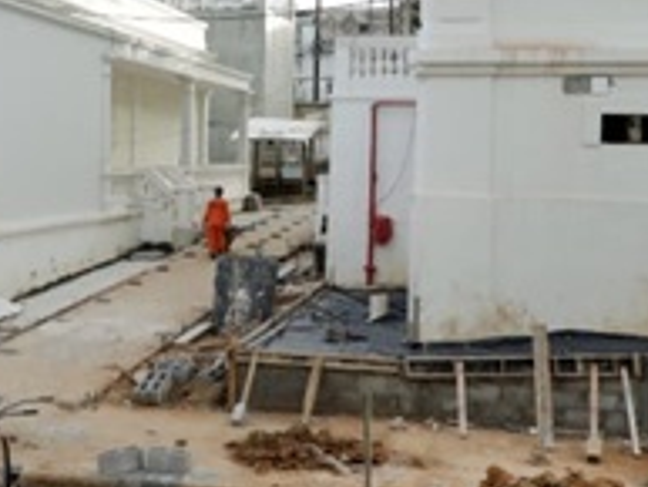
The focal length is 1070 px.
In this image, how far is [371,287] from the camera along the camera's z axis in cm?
1669

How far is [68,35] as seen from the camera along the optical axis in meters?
18.6

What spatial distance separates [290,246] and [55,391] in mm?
11793

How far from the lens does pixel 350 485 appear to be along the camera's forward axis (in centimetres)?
883

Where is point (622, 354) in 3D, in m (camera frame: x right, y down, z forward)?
(2.92, 1.10, 10.72)

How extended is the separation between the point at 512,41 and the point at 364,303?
4867 mm

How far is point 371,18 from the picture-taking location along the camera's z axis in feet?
128

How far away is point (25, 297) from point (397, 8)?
22.2 metres

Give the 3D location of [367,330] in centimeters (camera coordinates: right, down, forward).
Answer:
(50, 106, 1297)

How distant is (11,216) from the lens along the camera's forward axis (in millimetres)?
16739

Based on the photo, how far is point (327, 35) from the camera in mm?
45014

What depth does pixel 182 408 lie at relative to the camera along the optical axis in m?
11.3

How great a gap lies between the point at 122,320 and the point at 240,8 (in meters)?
23.1

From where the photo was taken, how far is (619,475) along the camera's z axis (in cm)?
922

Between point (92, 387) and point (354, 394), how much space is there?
305 cm

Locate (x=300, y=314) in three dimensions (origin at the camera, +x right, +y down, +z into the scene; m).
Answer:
(-0.34, 0.94, 14.17)

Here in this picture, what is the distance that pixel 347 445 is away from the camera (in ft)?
32.3
